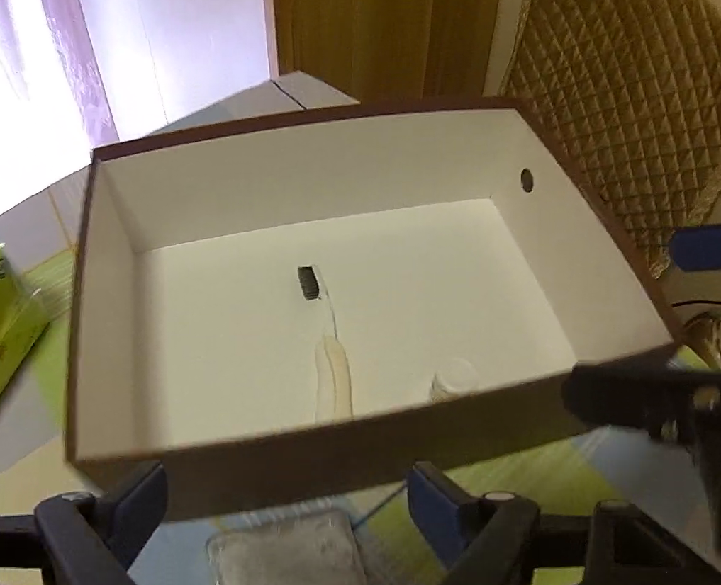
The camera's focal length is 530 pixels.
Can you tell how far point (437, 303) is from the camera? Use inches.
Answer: Point (437, 303) sits about 16.4 inches away.
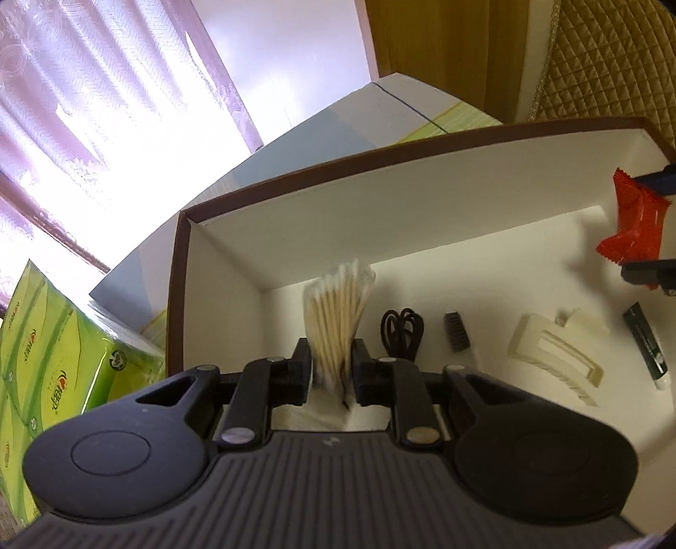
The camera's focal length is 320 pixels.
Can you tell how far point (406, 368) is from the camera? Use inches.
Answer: Point (406, 368) sits about 3.8 inches away.
